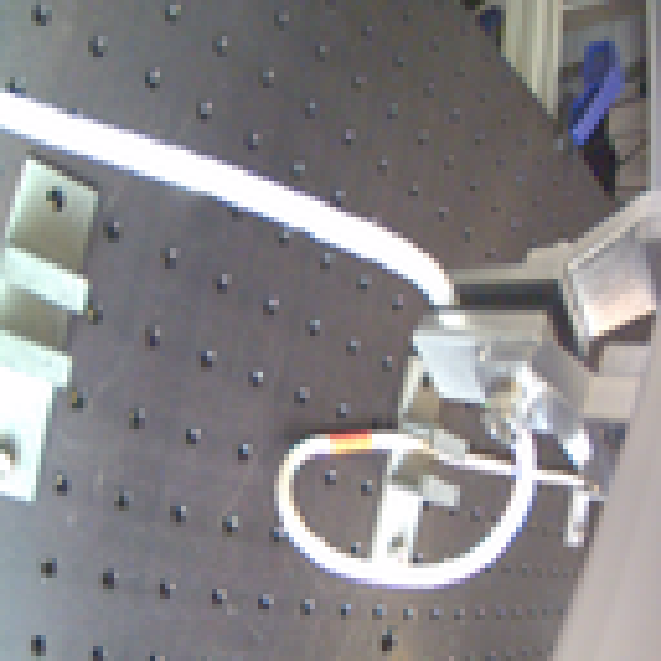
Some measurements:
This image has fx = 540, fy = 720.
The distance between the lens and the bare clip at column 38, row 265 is 6 inches.
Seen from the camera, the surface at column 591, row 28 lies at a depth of 40 inches.
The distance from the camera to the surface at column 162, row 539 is 8 inches.
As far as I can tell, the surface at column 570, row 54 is 41 inches from the camera.
